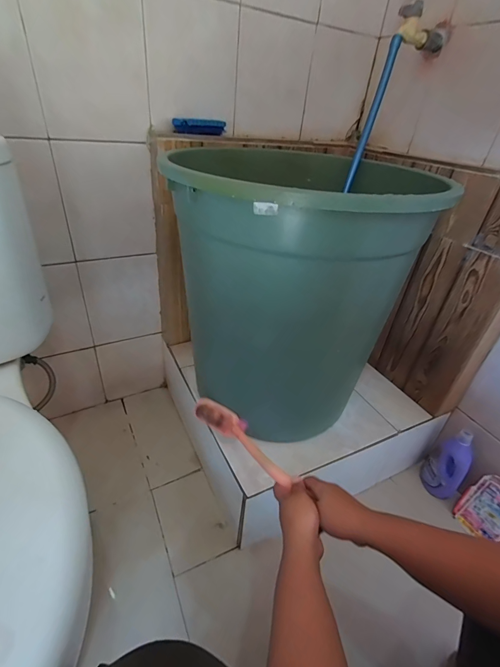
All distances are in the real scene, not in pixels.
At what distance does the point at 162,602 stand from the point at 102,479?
0.972 feet

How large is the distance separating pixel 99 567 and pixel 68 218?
737 mm

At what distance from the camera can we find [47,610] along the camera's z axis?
290mm

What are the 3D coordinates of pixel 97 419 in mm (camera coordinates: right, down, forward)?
(-451, 252, 955)

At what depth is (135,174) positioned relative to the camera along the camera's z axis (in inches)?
28.85

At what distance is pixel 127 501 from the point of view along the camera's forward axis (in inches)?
31.09

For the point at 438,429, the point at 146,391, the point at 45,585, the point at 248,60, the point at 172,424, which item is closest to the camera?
the point at 45,585

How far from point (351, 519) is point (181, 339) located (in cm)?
66.9

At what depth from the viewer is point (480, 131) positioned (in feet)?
2.301

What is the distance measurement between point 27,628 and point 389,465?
0.826 metres

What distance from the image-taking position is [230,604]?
63.6 centimetres

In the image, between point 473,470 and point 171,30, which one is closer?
point 171,30

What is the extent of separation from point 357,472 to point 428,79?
38.56 inches

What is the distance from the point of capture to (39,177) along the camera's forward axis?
652mm

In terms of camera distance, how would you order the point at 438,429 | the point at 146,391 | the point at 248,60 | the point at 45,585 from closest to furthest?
the point at 45,585 < the point at 248,60 < the point at 438,429 < the point at 146,391

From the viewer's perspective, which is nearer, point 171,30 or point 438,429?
point 171,30

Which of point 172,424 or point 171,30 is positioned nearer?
point 171,30

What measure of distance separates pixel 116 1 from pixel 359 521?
893mm

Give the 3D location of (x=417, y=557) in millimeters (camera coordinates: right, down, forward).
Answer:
(185, 249, 365)

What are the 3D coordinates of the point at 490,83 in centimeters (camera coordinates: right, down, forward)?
(50.3, -52.5, 70.6)

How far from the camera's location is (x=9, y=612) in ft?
0.889

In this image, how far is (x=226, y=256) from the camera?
49.2cm

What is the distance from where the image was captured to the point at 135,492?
812 mm
